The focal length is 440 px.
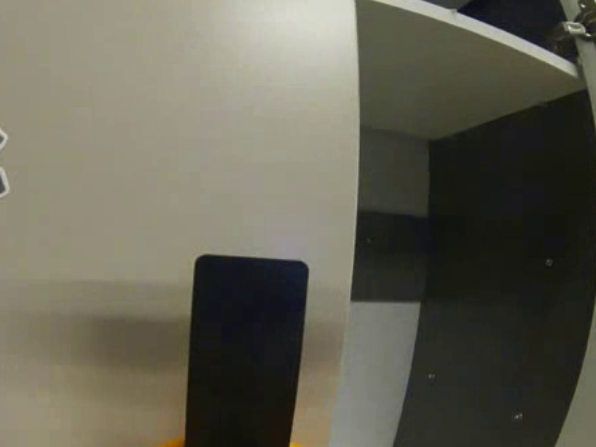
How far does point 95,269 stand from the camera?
0.465ft

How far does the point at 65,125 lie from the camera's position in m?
0.140

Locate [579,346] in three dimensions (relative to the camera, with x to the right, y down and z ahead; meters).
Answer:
(0.223, 0.101, 0.269)

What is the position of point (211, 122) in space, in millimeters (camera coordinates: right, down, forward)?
(-32, -45, 159)

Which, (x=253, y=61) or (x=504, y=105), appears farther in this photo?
(x=504, y=105)

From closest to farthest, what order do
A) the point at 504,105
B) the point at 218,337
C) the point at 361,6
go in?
the point at 218,337
the point at 361,6
the point at 504,105

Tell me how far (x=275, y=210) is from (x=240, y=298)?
0.060 metres

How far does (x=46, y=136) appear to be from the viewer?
0.452ft

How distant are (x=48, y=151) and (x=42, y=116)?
0.66 inches

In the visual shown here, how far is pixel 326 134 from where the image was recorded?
0.572 feet

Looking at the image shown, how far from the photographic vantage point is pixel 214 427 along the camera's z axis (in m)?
0.108

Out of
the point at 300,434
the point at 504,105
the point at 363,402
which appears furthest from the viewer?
the point at 363,402

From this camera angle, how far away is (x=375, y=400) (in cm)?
49.7

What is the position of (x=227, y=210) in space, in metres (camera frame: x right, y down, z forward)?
(-0.026, -0.006, 0.159)

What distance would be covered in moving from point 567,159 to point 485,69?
108 mm

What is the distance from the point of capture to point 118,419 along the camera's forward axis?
0.140 metres

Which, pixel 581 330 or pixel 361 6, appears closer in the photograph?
pixel 361 6

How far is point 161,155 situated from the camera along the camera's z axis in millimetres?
152

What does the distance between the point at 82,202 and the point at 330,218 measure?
3.79 inches

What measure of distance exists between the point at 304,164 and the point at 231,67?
54 millimetres

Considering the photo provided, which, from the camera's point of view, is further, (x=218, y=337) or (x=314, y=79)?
(x=314, y=79)

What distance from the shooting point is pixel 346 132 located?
6.98 inches
